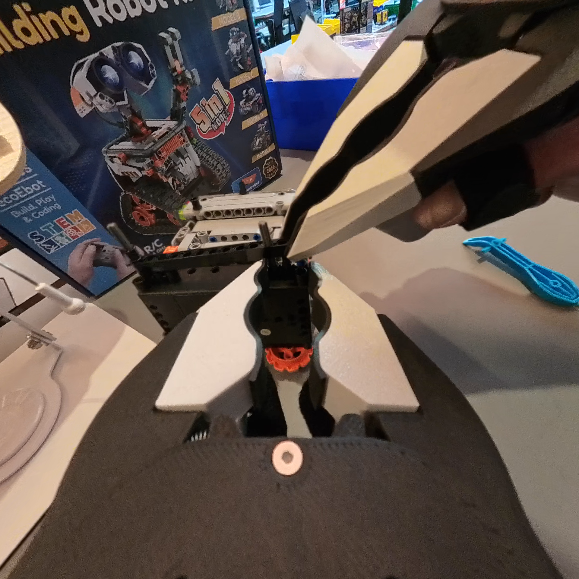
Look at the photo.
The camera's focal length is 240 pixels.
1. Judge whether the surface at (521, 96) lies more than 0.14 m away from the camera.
No.
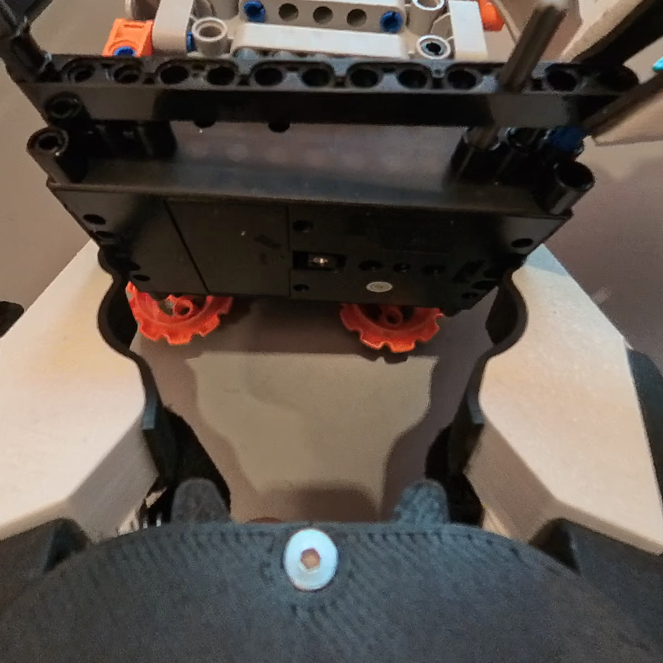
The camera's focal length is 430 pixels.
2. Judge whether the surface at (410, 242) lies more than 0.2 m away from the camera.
No.
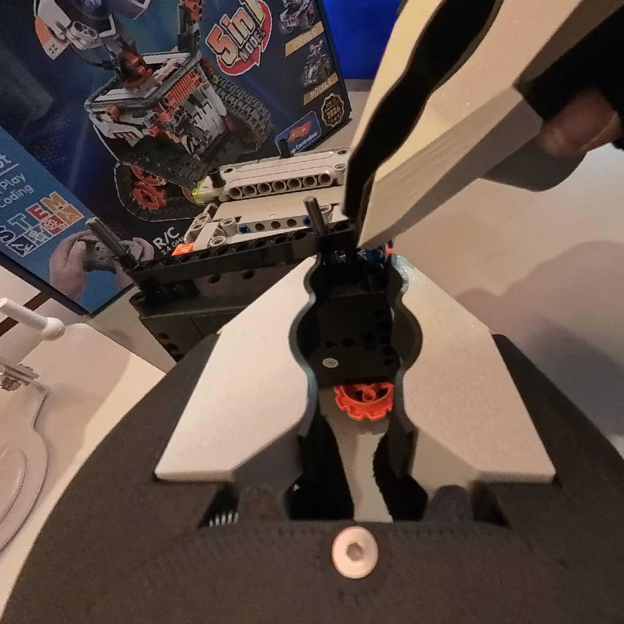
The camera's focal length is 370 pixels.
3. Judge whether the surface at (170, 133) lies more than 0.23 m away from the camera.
Yes.
